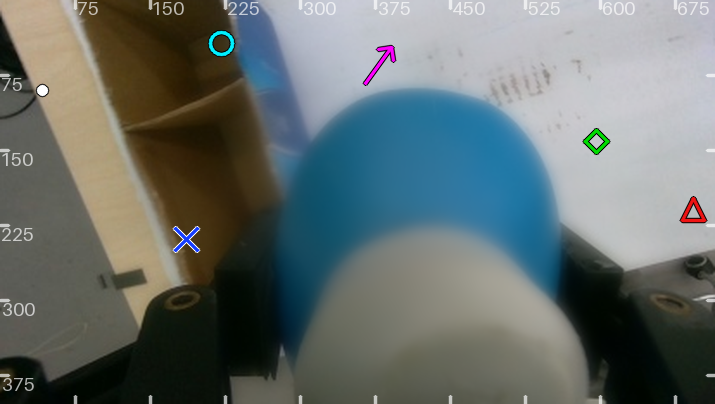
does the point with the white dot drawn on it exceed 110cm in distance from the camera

no

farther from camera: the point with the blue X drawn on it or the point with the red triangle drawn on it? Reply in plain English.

The point with the red triangle drawn on it sits farther back.

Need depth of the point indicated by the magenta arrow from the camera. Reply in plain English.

Looks like 39.7cm.

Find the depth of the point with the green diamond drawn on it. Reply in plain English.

Depth: 40.4cm.

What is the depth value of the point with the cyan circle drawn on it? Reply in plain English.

Maybe 40.2cm.

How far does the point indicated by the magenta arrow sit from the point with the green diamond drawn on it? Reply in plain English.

Around 24.5cm, point to point.

